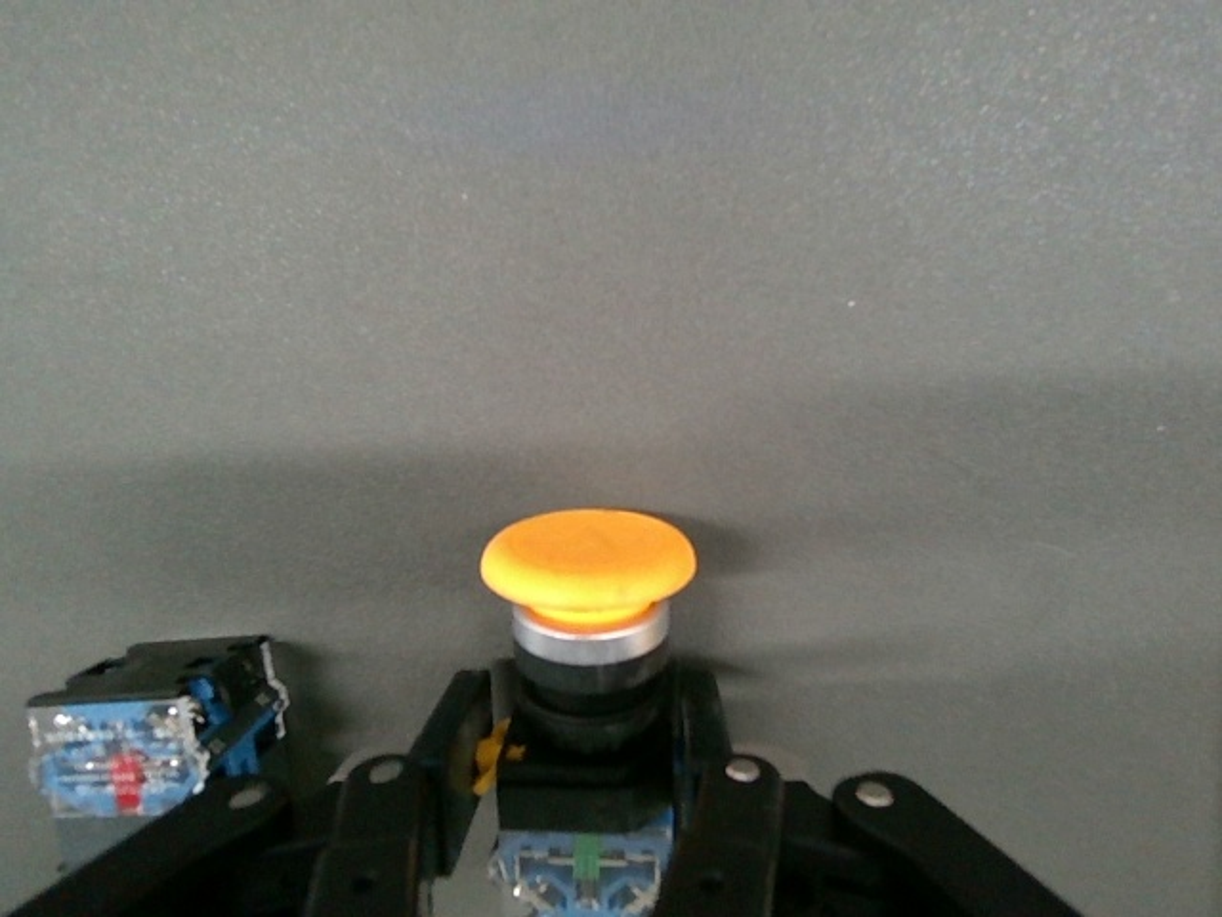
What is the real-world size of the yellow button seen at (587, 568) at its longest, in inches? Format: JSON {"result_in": 1.5}
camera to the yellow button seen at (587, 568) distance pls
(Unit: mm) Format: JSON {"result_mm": 132}
